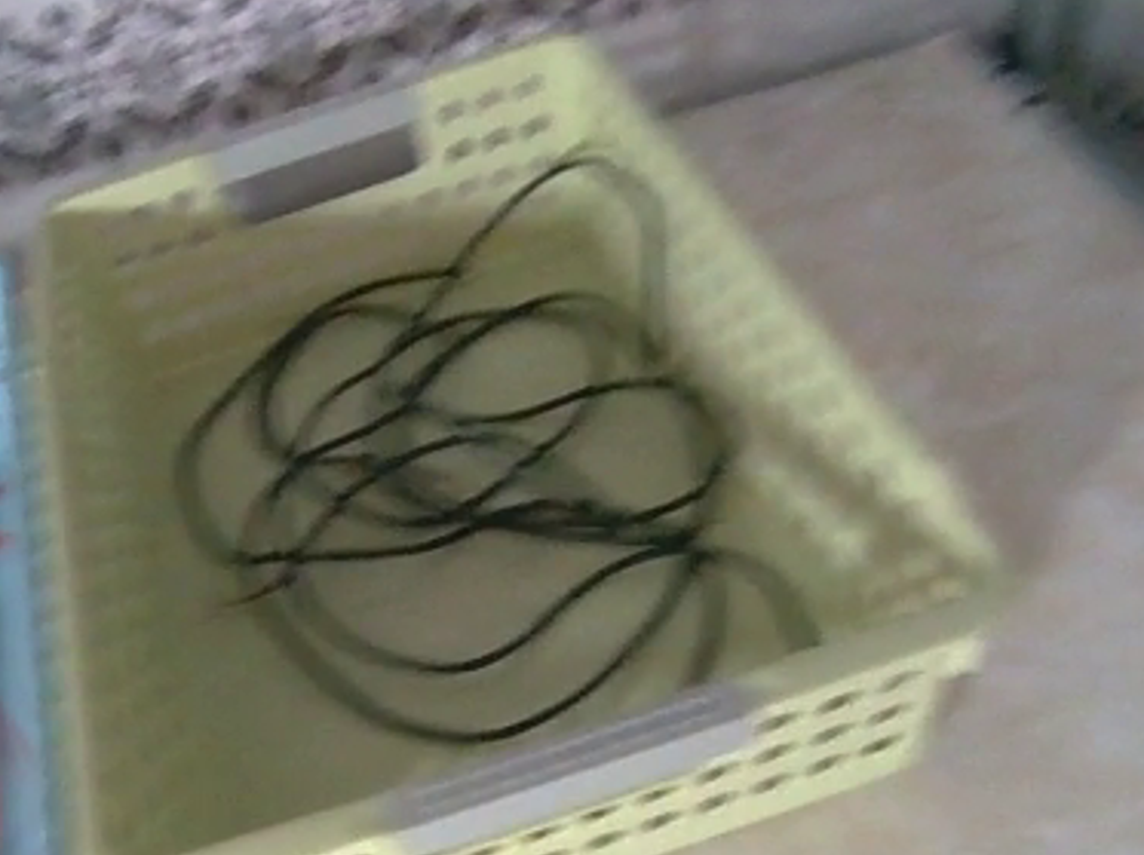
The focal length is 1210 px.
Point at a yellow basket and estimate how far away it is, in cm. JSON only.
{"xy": [286, 835], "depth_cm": 24.7}
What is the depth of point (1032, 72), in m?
0.548
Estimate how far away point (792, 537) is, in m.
0.360
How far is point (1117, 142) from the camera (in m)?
0.514
